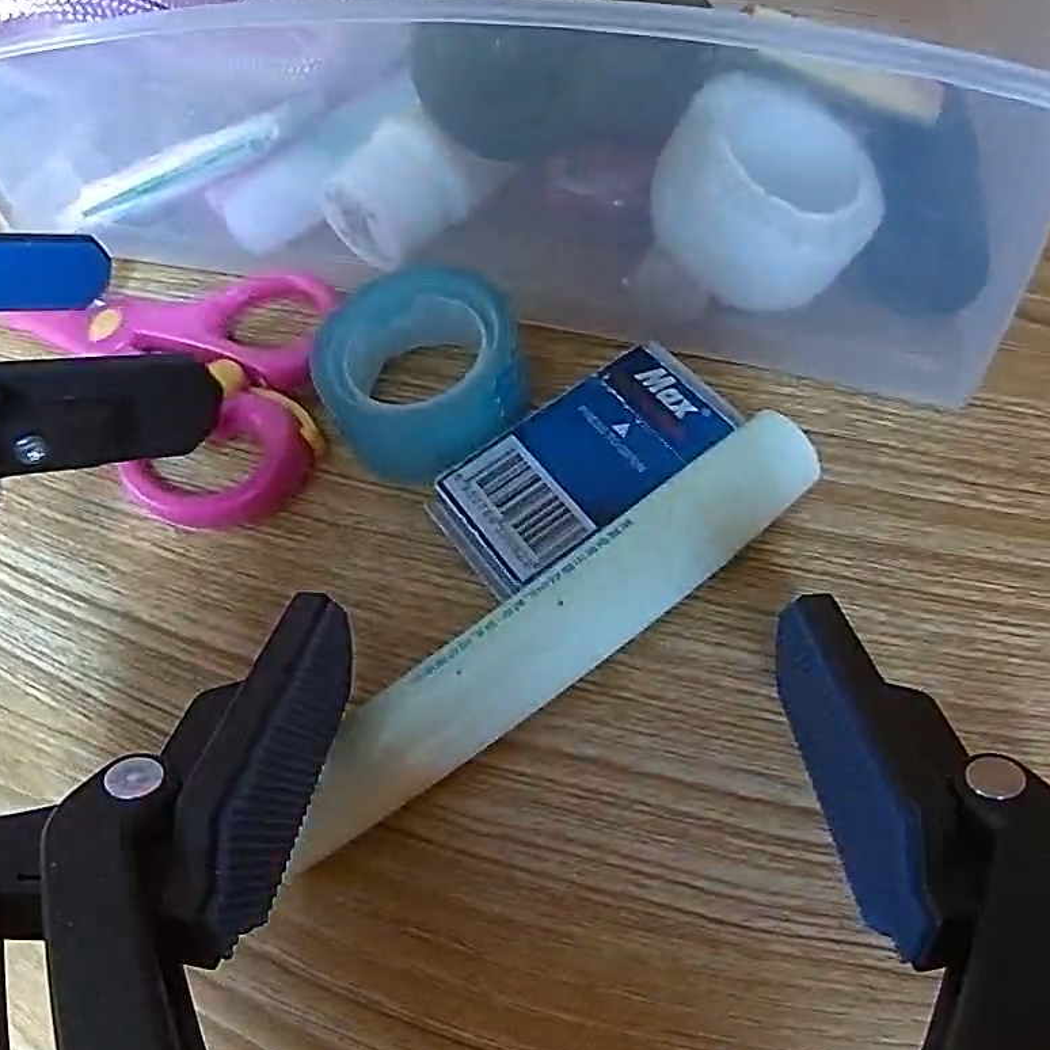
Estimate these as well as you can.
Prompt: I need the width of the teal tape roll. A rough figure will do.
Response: 38 mm

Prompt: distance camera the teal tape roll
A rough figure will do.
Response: 160 mm

